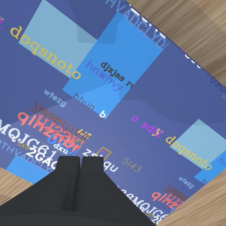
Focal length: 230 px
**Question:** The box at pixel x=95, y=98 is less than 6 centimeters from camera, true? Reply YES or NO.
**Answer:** NO.

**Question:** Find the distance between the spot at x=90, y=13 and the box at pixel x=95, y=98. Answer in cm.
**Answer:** The spot at x=90, y=13 and the box at pixel x=95, y=98 sit about 5.0 centimeters from each other.

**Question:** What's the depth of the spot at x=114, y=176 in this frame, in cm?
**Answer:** As far as I can tell, the spot at x=114, y=176 is 17.4 centimeters from the camera.

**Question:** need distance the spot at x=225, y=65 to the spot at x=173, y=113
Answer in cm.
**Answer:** The actual distance between the spot at x=225, y=65 and the spot at x=173, y=113 is close to 5.8 centimeters.

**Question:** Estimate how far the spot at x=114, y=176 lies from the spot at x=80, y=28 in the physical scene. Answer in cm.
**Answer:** From the spot at x=80, y=28 to the spot at x=114, y=176 it is 10.9 centimeters.

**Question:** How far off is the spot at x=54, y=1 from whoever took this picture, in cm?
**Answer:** The spot at x=54, y=1 appears at a camera distance of 11.9 centimeters.

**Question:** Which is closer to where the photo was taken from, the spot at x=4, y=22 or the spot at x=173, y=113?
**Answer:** When the spot at x=4, y=22 and the spot at x=173, y=113 are compared by distance to the camera, the closer is the spot at x=4, y=22.

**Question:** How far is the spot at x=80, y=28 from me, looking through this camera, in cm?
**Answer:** The z-distance from the camera to the spot at x=80, y=28 is 12.6 centimeters.

